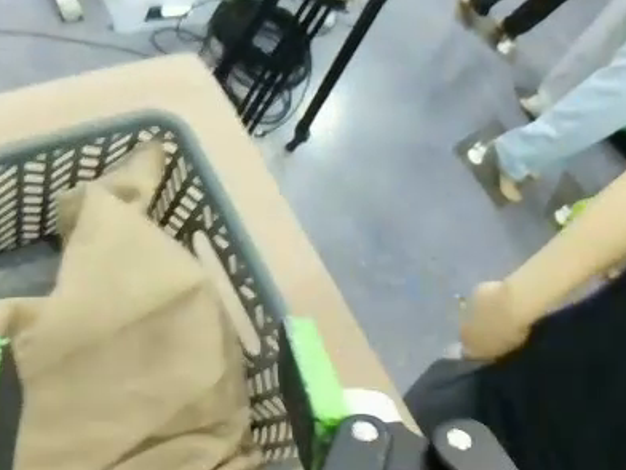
the spot at pixel (x=382, y=310) vs the spot at pixel (x=165, y=112) nearer: spot at pixel (x=165, y=112)
depth of the spot at pixel (x=126, y=56) (m): 1.59
measured depth of the spot at pixel (x=443, y=248) (m): 1.80
the spot at pixel (x=428, y=5) depth (m): 2.46
viewer distance to the spot at pixel (x=261, y=53) (m): 1.81
Distance (the spot at pixel (x=382, y=310), the spot at pixel (x=165, y=112)) (m): 1.32
distance camera to the spot at pixel (x=380, y=189) (m): 1.80
